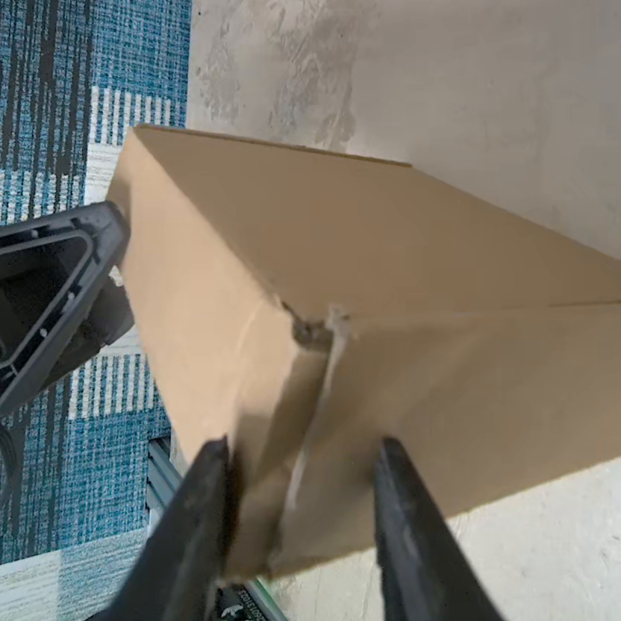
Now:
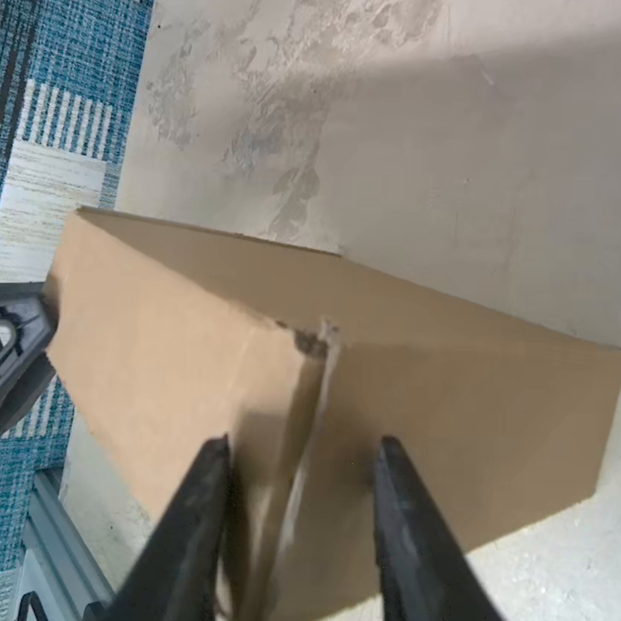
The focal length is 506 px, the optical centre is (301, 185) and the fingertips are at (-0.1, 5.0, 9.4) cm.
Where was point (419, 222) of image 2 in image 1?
[452, 137]
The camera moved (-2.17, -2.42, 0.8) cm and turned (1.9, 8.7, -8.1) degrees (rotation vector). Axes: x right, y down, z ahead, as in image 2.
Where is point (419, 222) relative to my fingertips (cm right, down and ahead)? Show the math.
In image 1: (452, 137)
Lens distortion: small, but non-square pixels can throw off triangulation
Depth ≈ 26.0 cm
Right of the camera = (x - centre x) × depth / focal length = (419 - 301) × 26.0 / 506 = 6.1 cm
Down from the camera = (y - centre y) × depth / focal length = (222 - 185) × 26.0 / 506 = 1.9 cm
From the fingertips = (right, down, depth) - fingertips = (6.1, 1.9, 26.0) - (-0.1, 5.0, 9.4) = (6.2, -3.1, 16.6) cm
If I closed now, would that point be between the fingertips? no
